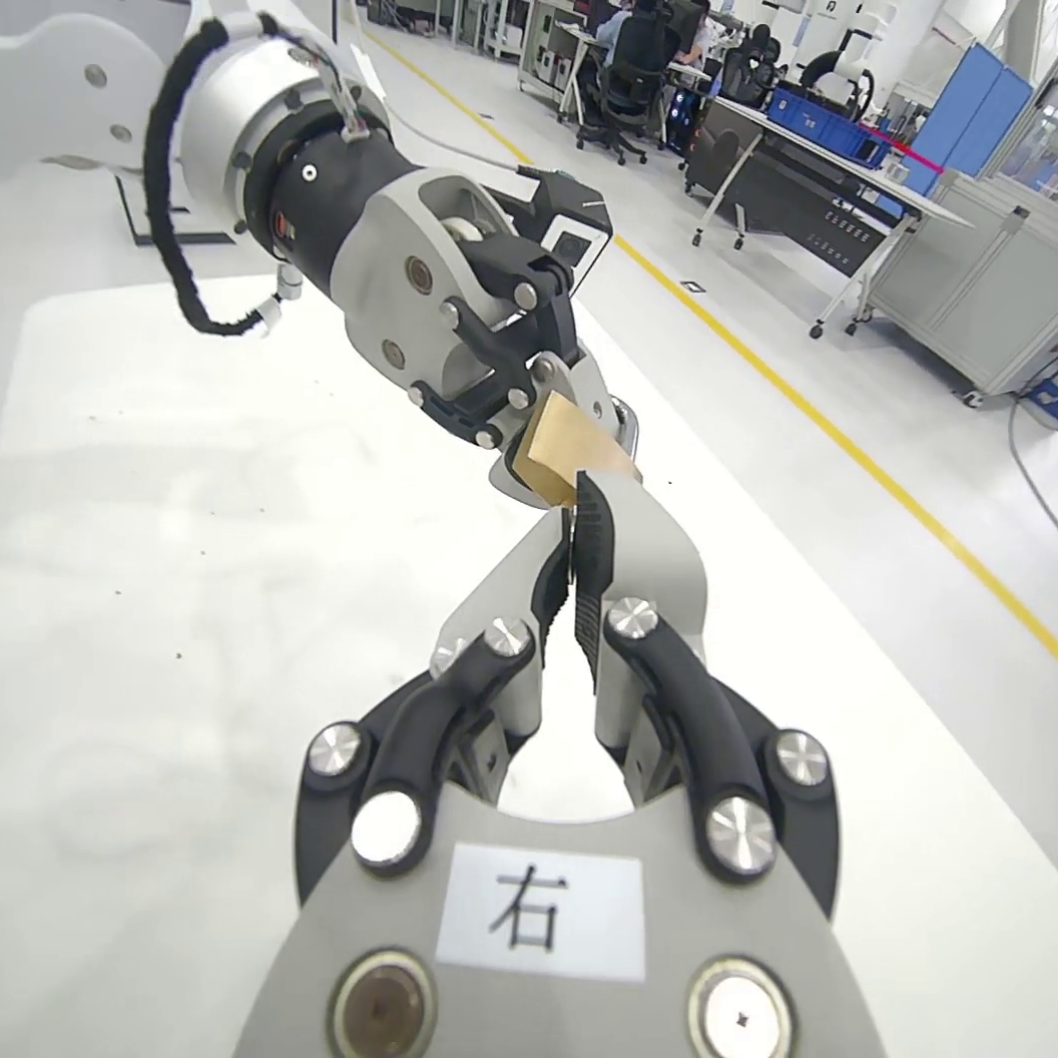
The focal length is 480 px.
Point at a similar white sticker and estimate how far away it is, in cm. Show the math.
Pixel: (548, 913)
Edges: (445, 903), (644, 921)
Apparent size = √((644 - 445)² + (921 - 903)²) = 200 px
Real size ≈ 2.4 cm
Depth = focal length × real size / apparent size = 480 × 2.4 / 200 = 5.8 cm
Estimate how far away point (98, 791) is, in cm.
23.3
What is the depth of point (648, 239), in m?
2.964
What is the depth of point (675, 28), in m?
3.602
